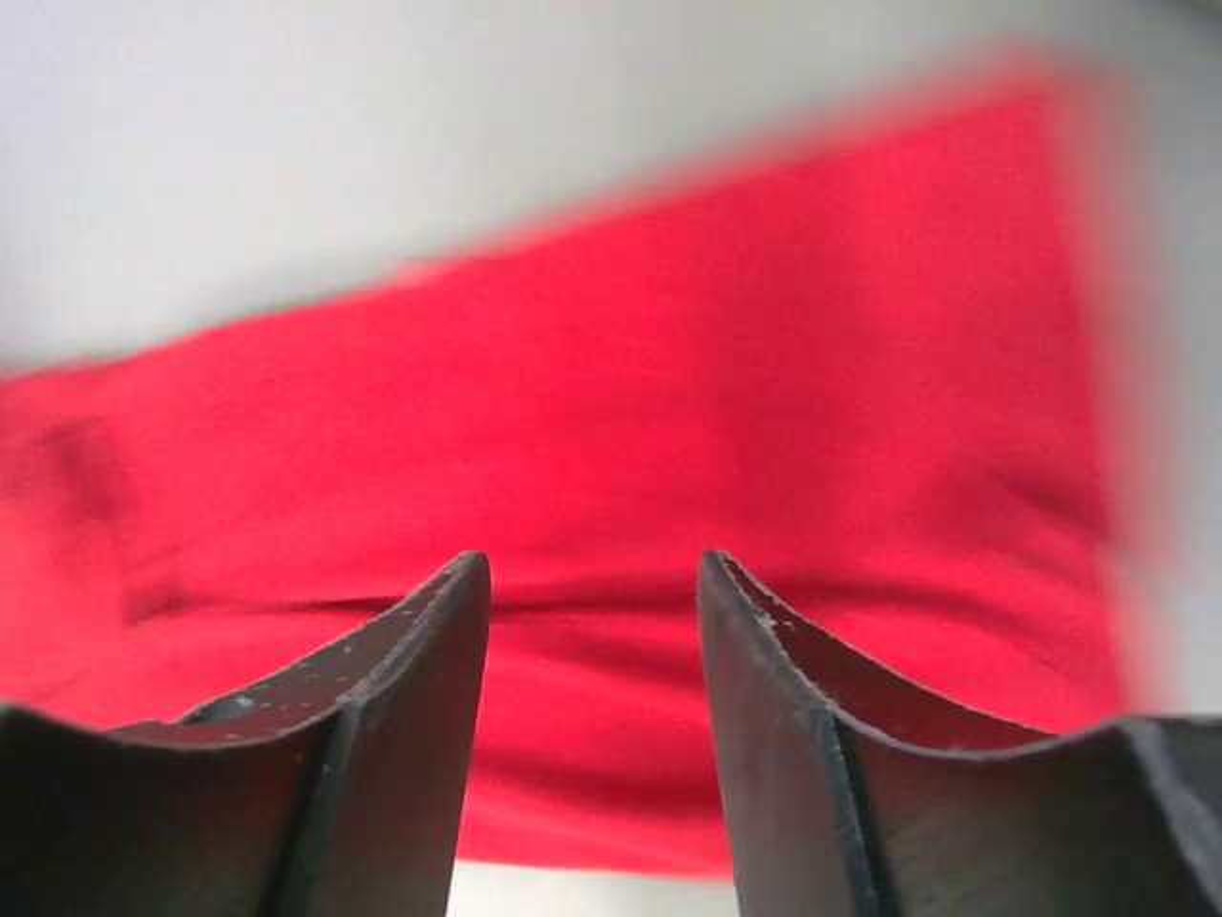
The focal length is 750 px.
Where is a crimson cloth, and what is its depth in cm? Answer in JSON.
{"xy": [808, 363], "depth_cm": 23.2}
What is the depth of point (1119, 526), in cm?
20.3
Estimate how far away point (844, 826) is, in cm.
6.2
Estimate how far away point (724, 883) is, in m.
0.261
